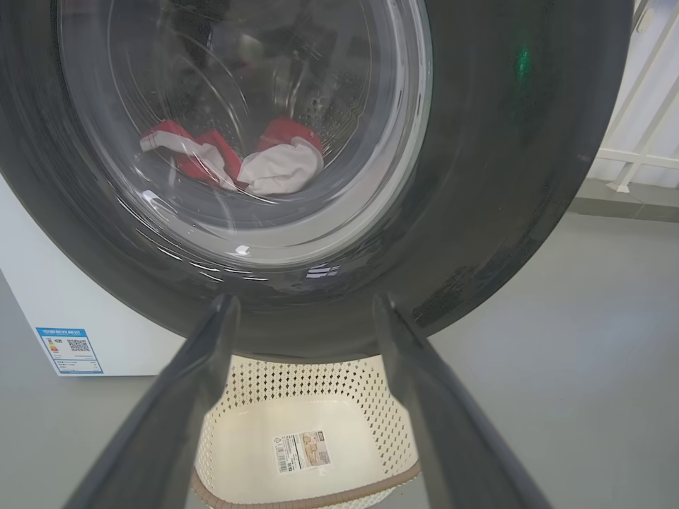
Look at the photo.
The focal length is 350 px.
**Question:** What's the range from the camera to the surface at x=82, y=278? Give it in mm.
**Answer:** 403 millimeters

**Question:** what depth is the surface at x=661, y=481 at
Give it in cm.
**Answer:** 56.4 centimeters

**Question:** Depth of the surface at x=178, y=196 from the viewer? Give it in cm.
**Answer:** 39.3 centimeters

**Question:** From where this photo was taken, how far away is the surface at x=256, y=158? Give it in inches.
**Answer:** 17.6 inches

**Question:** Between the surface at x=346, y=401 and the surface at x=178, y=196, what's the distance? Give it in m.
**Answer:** 0.416 meters

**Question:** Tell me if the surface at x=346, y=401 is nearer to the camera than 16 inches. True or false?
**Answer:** false

